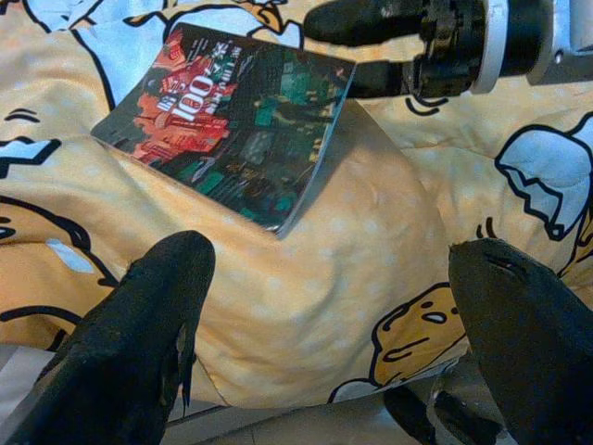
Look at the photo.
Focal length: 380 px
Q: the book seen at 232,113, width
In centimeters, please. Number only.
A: 14.3
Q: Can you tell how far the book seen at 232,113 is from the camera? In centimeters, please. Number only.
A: 32.3
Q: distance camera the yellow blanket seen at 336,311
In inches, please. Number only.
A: 11.7
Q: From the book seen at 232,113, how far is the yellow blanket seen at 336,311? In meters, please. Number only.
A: 0.187
